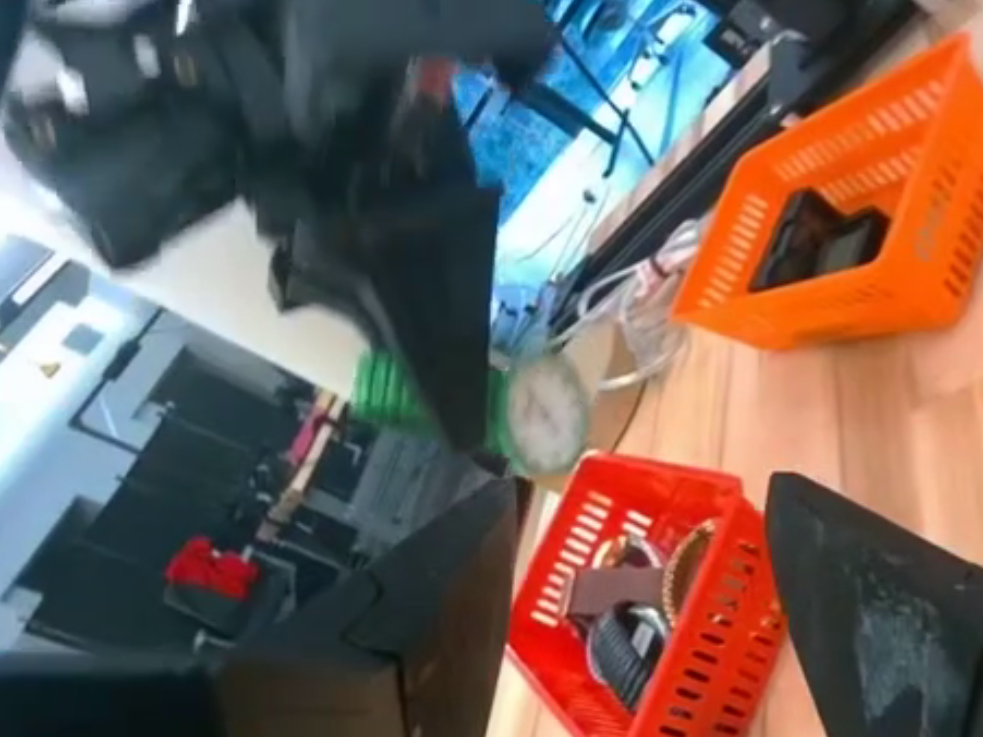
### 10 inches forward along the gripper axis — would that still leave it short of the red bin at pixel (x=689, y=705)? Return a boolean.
False

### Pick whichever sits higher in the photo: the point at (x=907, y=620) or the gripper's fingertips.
The gripper's fingertips

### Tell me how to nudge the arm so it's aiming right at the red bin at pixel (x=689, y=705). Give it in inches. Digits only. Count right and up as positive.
[1.1, -5.5]

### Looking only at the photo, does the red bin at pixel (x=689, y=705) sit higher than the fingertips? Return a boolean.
False

